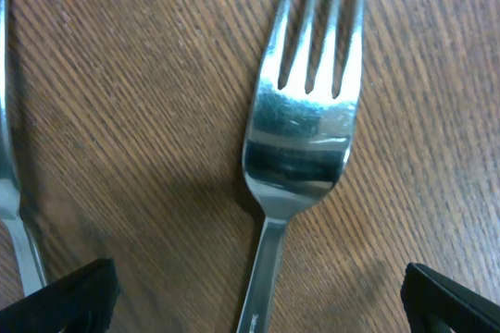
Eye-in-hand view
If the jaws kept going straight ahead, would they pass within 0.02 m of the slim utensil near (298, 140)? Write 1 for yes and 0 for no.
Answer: 0
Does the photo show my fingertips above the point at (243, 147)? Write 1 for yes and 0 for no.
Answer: 0.
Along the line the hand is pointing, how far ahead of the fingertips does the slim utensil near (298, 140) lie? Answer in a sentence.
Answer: Only counting the approach direction, the slim utensil near (298, 140) is forward of the fingertip plane by 0.5 cm.
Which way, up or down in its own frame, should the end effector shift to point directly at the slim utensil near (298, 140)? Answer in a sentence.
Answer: In the gripper's own frame, the vertical direction toward the slim utensil near (298, 140) is up.
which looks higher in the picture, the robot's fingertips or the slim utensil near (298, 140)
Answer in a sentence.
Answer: In the picture, the slim utensil near (298, 140) appears higher than the robot's fingertips.
